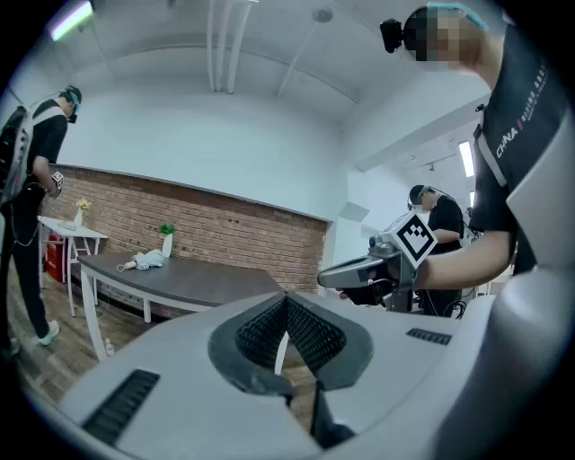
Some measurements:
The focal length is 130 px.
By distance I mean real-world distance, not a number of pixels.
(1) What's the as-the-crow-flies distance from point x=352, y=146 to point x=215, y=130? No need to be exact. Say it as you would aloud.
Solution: One hundred seventy-three centimetres.
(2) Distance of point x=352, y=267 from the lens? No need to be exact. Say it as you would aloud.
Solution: Nineteen centimetres.
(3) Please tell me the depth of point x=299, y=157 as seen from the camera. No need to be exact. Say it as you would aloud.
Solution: One hundred fifty-three centimetres.
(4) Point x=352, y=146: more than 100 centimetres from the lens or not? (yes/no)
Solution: Yes.
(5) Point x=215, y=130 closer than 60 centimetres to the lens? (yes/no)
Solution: No.
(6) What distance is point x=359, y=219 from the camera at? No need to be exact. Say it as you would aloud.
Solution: One hundred sixty-four centimetres.
